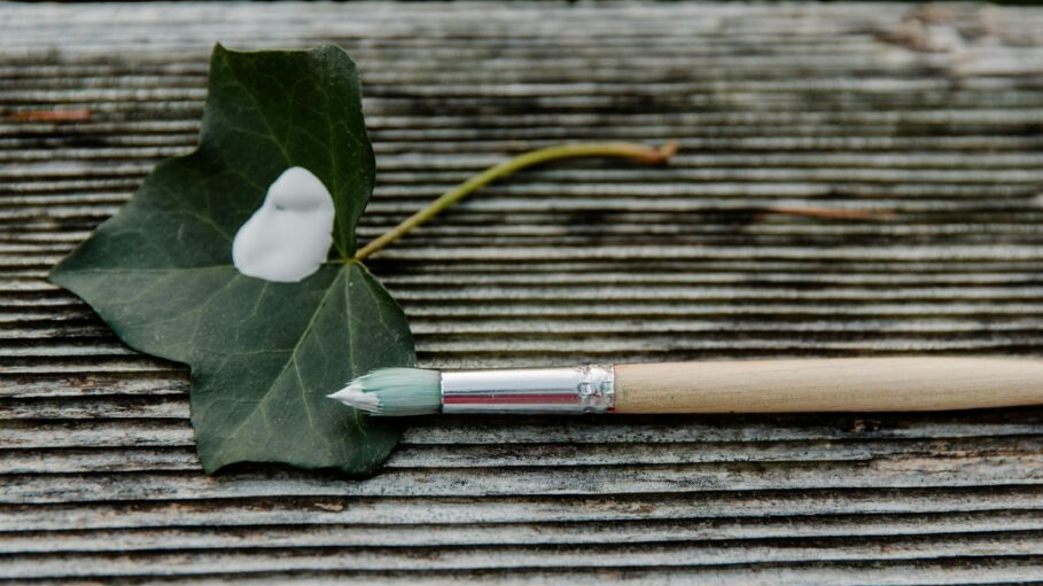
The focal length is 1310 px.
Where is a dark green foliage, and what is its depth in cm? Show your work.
Location: (238, 311)
Endpoints: (238, 54), (270, 459)
Size in pixels = sqrt((270 - 238)^2 + (459 - 54)^2) = 406 px
Physical size ≈ 7.9 cm
Depth = focal length * physical size / size in pixels = 1310 * 7.9 / 406 = 25.5 cm
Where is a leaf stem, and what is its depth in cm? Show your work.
Location: (514, 168)
Endpoints: (353, 257), (674, 140)
Size in pixels = sqrt((674 - 353)^2 + (257 - 140)^2) = 342 px
Physical size ≈ 7.6 cm
Depth = focal length * physical size / size in pixels = 1310 * 7.6 / 342 = 29.1 cm
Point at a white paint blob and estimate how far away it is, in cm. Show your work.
Location: (287, 229)
Endpoints: (256, 276), (319, 179)
Size in pixels = sqrt((319 - 256)^2 + (276 - 179)^2) = 116 px
Physical size ≈ 2.3 cm
Depth = focal length * physical size / size in pixels = 1310 * 2.3 / 116 = 26.0 cm
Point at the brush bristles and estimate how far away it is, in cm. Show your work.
Location: (394, 392)
Endpoints: (331, 396), (440, 390)
Size in pixels = sqrt((440 - 331)^2 + (396 - 390)^2) = 109 px
Physical size ≈ 2.0 cm
Depth = focal length * physical size / size in pixels = 1310 * 2.0 / 109 = 24.0 cm
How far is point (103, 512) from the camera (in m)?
0.233
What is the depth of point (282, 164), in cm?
26.0
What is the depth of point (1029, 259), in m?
0.282
